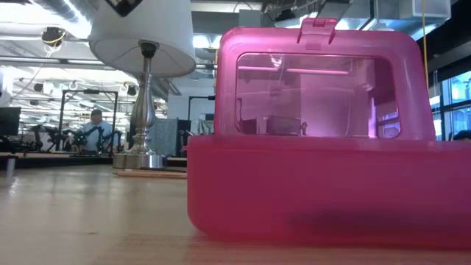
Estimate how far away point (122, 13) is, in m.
0.334
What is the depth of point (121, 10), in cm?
33.0
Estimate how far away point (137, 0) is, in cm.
33.7
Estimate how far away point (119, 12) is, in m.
0.330
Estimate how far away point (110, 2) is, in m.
0.313
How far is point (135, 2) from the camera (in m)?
0.336
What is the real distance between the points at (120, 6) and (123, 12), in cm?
1.4
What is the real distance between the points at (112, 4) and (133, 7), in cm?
2.9
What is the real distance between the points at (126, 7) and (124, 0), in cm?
1.4
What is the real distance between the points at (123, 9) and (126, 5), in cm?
0.8
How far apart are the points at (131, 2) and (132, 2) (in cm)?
0.2
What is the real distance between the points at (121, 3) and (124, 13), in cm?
1.8
